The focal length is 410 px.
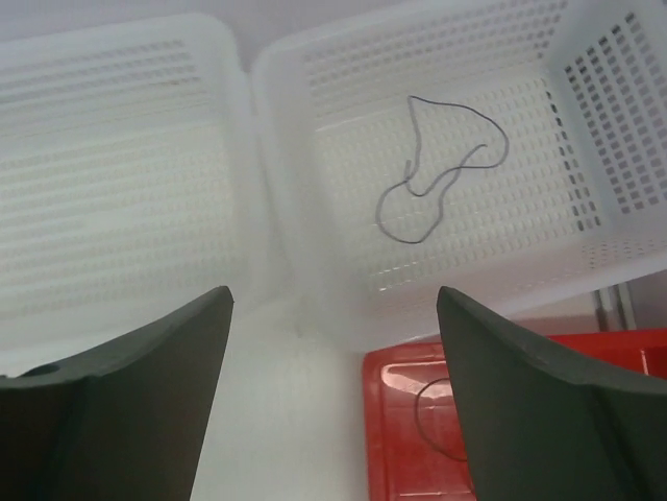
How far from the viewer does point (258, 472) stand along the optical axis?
1.274 ft

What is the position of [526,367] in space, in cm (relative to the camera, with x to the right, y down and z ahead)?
(3.8, 2.3, 8.1)

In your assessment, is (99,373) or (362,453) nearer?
(99,373)

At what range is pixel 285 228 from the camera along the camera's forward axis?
12.14 inches

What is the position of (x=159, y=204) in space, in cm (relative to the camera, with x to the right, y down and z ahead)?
(-18.6, -4.9, 42.6)

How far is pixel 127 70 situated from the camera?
0.38 m

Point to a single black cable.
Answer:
(459, 168)

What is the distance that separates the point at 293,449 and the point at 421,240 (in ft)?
0.79

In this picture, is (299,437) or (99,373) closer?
(99,373)

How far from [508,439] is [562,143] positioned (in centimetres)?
42.5

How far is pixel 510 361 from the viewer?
8.9cm

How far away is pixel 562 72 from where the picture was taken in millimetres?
436

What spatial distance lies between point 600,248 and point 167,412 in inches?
16.75

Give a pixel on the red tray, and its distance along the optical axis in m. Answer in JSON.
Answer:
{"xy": [406, 418], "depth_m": 0.378}

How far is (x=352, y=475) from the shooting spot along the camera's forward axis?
1.271 ft

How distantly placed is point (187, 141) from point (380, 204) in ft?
0.72

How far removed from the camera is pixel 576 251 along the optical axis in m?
0.41

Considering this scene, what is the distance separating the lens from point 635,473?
56 mm

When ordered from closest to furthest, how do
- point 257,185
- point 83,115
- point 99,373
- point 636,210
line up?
point 99,373 < point 257,185 < point 636,210 < point 83,115
